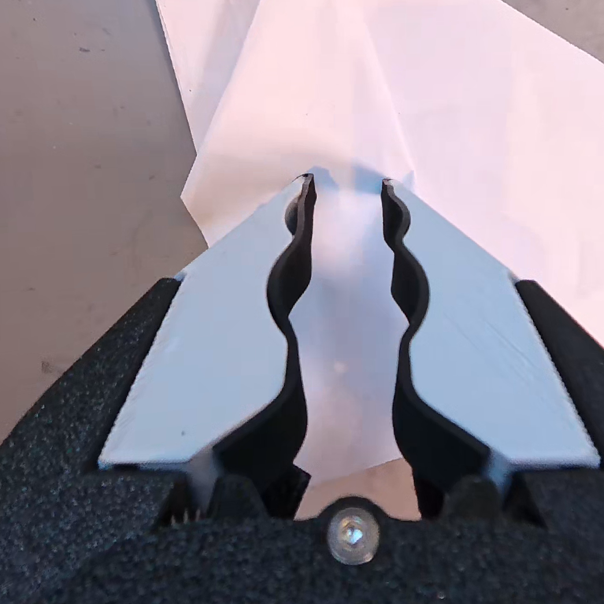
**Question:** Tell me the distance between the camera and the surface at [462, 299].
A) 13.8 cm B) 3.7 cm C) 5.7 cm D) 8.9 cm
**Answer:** D

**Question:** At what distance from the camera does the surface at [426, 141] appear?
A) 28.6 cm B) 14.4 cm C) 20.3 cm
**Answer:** B

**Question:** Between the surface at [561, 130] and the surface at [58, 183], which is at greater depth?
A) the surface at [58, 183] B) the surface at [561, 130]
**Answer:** A

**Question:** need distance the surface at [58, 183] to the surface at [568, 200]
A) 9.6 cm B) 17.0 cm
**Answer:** B

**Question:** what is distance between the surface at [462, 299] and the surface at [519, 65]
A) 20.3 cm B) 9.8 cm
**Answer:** B

